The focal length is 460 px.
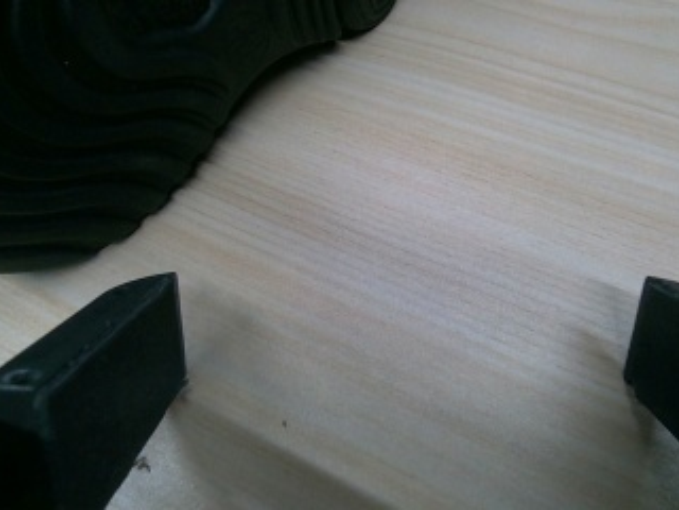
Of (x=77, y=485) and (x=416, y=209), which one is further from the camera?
(x=416, y=209)

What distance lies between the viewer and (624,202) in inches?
4.52

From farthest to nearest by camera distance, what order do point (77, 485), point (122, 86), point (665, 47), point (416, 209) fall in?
point (665, 47) → point (416, 209) → point (122, 86) → point (77, 485)

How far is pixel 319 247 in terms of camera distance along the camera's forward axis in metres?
0.114

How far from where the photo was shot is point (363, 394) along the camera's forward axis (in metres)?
0.098

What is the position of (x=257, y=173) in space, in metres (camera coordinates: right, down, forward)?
(-0.022, -0.022, 0.125)

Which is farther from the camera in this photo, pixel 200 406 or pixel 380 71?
pixel 380 71

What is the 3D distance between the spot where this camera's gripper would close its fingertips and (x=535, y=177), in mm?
48

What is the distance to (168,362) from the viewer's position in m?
0.077

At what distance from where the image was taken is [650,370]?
0.076 meters

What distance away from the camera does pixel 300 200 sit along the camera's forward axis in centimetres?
12.1

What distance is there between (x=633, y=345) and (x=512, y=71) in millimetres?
91

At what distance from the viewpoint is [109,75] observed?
0.091m

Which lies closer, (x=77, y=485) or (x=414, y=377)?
(x=77, y=485)

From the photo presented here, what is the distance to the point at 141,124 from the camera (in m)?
0.102

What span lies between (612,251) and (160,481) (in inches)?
4.45

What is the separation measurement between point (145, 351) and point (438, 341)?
6.1 cm

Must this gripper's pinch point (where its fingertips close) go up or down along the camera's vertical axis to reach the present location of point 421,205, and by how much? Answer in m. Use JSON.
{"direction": "up", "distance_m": 0.019}

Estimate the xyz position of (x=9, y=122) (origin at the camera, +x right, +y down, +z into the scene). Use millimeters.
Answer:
(-58, -23, 83)

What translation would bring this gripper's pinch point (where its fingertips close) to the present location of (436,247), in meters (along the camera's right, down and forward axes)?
(0.010, -0.008, 0.001)

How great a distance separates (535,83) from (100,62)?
0.114m

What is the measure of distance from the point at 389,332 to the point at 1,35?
8.9cm

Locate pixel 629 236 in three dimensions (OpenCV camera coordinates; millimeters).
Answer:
(72, -4, 111)

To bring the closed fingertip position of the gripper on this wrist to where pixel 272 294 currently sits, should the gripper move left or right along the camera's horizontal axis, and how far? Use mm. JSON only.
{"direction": "left", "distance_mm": 29}

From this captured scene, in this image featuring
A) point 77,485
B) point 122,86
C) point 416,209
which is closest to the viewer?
point 77,485

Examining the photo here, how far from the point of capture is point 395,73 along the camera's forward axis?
13.9 cm

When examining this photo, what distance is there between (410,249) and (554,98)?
0.066m
